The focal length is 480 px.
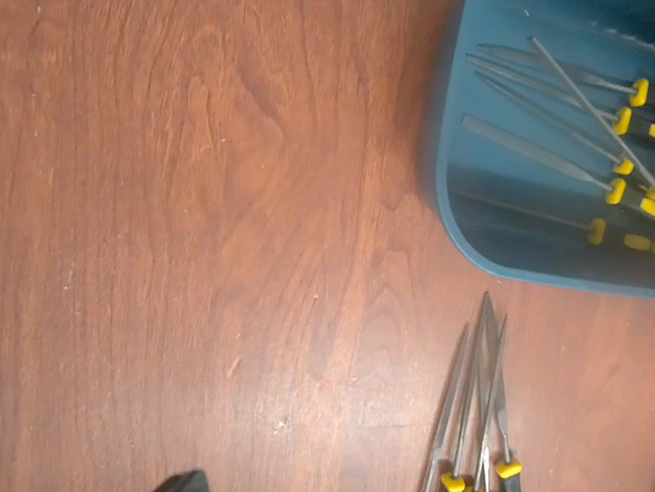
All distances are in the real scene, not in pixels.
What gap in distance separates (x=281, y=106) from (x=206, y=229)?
0.074 metres

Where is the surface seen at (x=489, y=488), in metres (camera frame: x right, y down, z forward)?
(0.115, 0.158, 0.329)

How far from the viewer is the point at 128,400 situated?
294 mm

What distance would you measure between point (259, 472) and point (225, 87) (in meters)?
0.208

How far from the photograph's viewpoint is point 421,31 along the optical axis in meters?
0.270

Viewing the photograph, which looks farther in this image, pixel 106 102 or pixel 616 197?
pixel 616 197

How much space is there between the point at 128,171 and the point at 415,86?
157 millimetres

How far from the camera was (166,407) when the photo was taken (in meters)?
0.297

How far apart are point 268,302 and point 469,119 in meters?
0.155

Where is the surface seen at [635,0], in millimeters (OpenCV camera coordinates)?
(180, -135, 241)

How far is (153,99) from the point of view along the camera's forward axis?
26.4cm

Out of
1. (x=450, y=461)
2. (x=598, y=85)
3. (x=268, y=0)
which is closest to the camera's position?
(x=268, y=0)

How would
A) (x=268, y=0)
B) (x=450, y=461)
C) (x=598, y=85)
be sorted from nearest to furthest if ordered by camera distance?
(x=268, y=0) → (x=598, y=85) → (x=450, y=461)

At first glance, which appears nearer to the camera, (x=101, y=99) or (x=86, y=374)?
(x=101, y=99)

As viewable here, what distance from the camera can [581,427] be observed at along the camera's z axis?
1.106 ft

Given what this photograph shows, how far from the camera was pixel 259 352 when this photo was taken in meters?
0.297

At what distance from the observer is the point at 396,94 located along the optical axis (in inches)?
10.84

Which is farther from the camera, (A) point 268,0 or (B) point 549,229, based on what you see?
(B) point 549,229

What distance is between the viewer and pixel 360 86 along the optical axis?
0.893 feet

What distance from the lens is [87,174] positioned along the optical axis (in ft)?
0.881

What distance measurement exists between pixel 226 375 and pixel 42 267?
10.3cm

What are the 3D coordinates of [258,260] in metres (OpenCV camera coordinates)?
(-0.034, 0.007, 0.286)

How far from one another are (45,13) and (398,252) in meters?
0.206
